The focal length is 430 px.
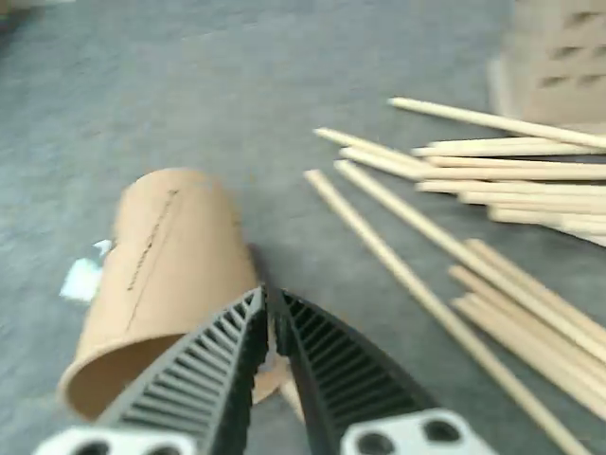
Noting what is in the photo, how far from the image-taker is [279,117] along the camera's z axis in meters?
0.201

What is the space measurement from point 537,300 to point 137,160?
0.177 m

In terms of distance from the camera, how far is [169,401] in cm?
8.0

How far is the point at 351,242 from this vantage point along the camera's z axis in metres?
0.178

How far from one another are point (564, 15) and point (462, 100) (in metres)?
0.050

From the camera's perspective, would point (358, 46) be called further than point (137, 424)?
Yes

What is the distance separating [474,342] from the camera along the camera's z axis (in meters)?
0.159

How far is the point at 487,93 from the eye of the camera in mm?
205

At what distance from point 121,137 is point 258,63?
0.075 meters

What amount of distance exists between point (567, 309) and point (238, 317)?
0.429 ft

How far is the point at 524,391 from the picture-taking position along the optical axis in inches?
6.07

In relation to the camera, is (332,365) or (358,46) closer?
(332,365)

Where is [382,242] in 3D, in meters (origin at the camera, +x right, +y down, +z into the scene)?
(0.037, 0.008, 0.177)

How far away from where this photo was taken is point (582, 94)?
20.2 cm

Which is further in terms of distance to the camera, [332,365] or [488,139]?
[488,139]

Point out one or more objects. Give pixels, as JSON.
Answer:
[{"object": "paper cup", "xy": [162, 257]}]

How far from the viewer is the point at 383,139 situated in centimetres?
19.6

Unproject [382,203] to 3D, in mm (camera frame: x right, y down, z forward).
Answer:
(39, -9, 184)
